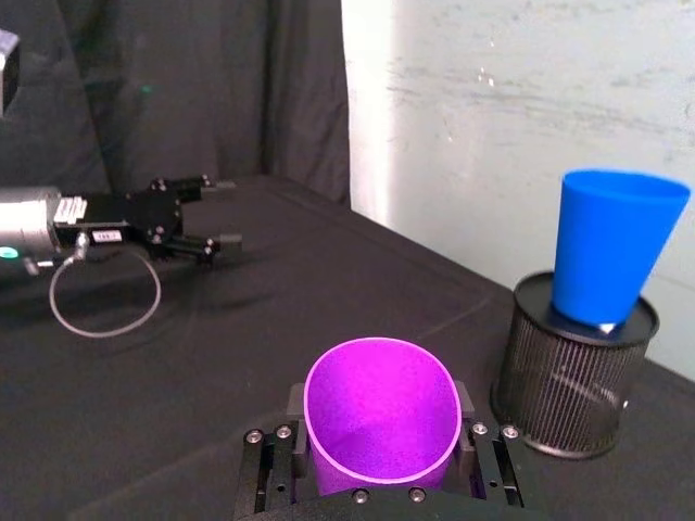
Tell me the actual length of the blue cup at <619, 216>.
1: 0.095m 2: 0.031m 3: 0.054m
1
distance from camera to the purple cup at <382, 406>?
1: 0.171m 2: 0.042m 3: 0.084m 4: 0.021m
1
